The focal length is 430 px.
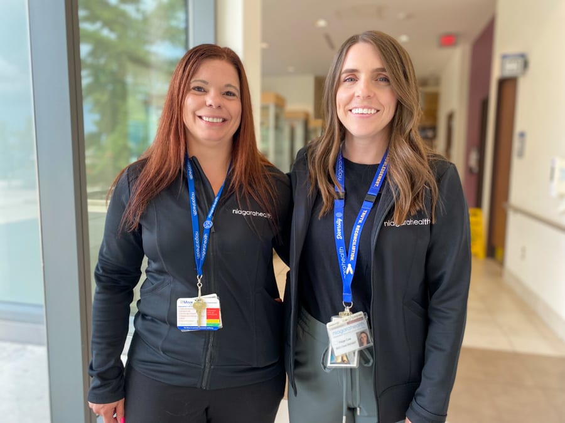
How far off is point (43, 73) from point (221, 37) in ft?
5.06

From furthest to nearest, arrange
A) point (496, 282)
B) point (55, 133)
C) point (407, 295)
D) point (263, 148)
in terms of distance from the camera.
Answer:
1. point (263, 148)
2. point (496, 282)
3. point (55, 133)
4. point (407, 295)

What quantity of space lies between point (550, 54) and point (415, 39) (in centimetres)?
444

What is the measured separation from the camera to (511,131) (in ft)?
18.7

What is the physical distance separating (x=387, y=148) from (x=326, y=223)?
0.30 m

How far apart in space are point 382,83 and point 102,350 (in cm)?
111

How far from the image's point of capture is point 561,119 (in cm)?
386

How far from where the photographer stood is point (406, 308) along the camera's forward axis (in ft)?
3.88

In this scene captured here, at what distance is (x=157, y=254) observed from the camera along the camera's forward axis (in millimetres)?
1214

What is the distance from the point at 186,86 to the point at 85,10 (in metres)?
3.67

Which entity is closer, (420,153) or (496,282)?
(420,153)

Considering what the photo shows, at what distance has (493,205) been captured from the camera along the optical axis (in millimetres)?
6215

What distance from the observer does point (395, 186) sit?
3.90 ft

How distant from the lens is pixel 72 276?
1.63 meters

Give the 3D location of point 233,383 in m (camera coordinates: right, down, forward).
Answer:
(-0.13, 0.48, 1.21)

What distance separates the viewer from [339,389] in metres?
1.23

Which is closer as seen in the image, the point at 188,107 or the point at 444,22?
the point at 188,107

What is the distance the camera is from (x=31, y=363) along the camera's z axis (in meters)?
1.96

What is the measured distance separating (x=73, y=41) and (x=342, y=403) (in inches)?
58.9

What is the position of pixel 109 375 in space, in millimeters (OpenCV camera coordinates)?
(-498, 472, 1251)

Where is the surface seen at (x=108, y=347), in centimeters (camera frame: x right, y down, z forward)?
(-51, 40, 127)

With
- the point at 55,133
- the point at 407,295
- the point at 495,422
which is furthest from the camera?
the point at 495,422

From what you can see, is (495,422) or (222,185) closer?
(222,185)
